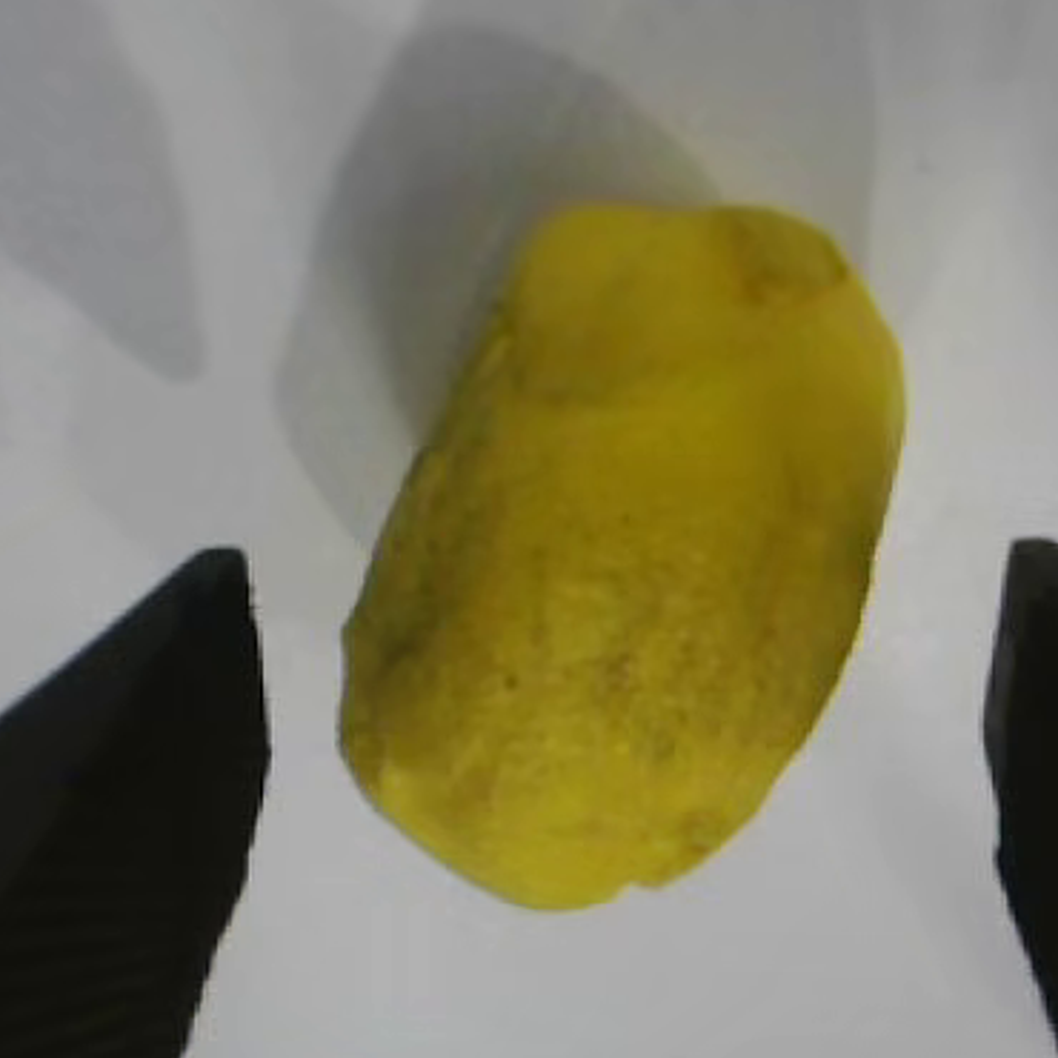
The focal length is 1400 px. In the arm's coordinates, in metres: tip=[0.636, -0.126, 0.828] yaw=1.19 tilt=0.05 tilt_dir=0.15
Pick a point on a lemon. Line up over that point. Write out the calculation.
Lemon: pixel (627, 550)
Spot straight below the gripper: (621, 641)
Error right in the image ≈ 0.000 m
Error up in the image ≈ 0.011 m
Image right, in the arm's axes = (cos(yaw), sin(yaw)) = (cos(1.19), sin(1.19)) = (0.372, 0.928)
Image up, in the arm's axes = (-sin(yaw), cos(yaw)) = (-0.928, 0.372)
Move = error right × image right + error up × image up = 0.000 × (0.372, 0.928) + 0.011 × (-0.928, 0.372) = (-0.010, 0.004) m
New position = tip + move = (0.636, -0.126) + (-0.010, 0.004) = (0.626, -0.122) m
Length of the move = √((-0.010)² + 0.004²) = 0.011 m
Lined up already (within 0.02 m)? 0.011 < 0.02, so yes
